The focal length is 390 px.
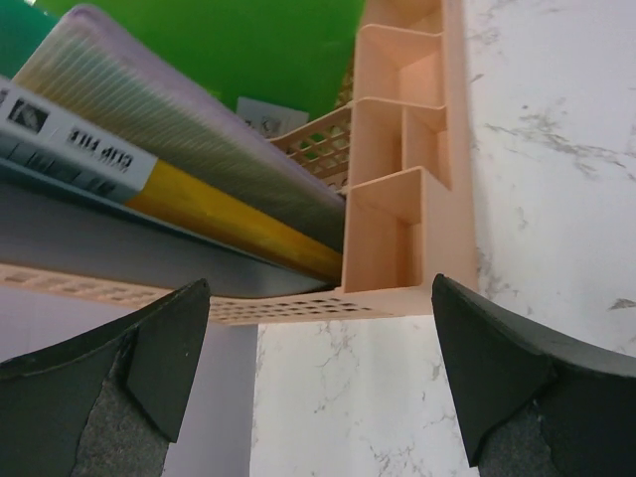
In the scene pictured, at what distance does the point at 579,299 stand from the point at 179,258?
0.843 ft

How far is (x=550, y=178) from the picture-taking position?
0.289m

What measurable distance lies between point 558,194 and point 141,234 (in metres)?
0.278

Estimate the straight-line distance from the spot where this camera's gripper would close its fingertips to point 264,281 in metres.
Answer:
0.131

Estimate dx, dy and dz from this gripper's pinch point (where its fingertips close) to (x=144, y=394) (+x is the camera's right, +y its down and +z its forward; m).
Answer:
(-0.043, 0.020, -0.054)

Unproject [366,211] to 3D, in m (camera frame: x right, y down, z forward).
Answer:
(0.033, -0.023, 0.307)

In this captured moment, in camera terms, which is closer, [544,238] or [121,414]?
[121,414]

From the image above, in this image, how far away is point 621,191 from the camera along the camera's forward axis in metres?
0.256

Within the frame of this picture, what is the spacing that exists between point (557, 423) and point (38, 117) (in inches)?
8.08

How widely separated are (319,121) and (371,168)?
70mm

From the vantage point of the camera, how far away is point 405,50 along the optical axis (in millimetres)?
368

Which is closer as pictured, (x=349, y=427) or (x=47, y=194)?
(x=47, y=194)

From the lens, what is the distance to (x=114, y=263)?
24.7cm

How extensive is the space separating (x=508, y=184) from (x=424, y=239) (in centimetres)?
11.6

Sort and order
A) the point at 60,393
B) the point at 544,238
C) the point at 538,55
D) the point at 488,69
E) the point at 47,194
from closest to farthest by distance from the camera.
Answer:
the point at 60,393 → the point at 47,194 → the point at 544,238 → the point at 538,55 → the point at 488,69

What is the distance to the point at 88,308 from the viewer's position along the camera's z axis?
1.247 ft

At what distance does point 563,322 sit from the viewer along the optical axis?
0.255 metres

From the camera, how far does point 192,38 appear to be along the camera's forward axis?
0.346m

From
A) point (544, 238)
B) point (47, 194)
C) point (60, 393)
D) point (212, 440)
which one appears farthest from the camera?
point (212, 440)

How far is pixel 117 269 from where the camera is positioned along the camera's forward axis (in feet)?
0.854

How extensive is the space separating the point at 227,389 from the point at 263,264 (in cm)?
29.5

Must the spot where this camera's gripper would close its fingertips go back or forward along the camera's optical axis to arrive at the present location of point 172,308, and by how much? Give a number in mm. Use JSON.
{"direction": "back", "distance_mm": 36}

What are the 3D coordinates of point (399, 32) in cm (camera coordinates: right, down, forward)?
(6.9, -18.8, 35.0)

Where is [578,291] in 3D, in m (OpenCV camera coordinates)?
(0.169, 0.034, 0.255)

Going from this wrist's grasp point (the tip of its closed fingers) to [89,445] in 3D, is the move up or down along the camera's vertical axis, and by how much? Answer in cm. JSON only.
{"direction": "down", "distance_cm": 2.1}

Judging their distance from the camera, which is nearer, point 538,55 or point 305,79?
point 538,55

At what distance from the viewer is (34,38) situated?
186 mm
